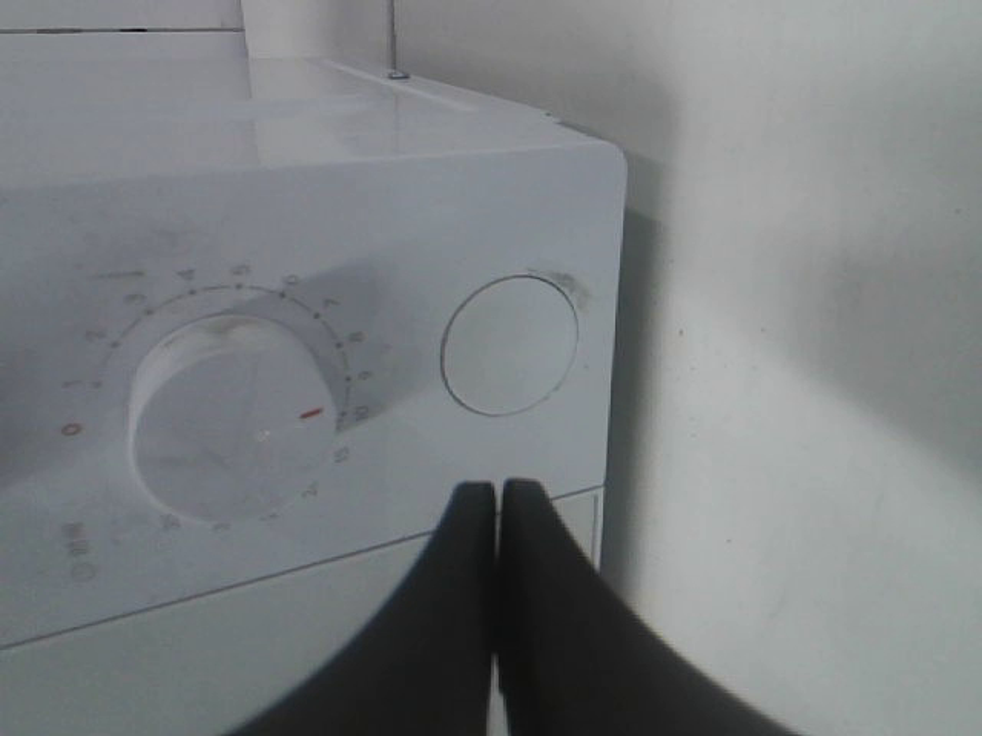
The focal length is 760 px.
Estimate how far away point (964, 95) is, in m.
0.119
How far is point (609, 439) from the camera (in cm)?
24.0
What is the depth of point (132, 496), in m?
0.158
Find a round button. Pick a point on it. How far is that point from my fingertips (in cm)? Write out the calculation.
Where the fingertips would meet: at (493, 536), depth ≈ 12.0 cm
Round button: at (508, 345), depth ≈ 18.1 cm
Forward = object depth - fingertip depth = 18.1 - 12.0 = 6.1 cm
Right of the fingertips ≈ 0.4 cm
Down from the fingertips ≈ -2.9 cm
Distance = sqrt(forward^2 + right^2 + down^2) = sqrt(6.1^2 + 0.4^2 + (-2.9)^2) = 6.8 cm
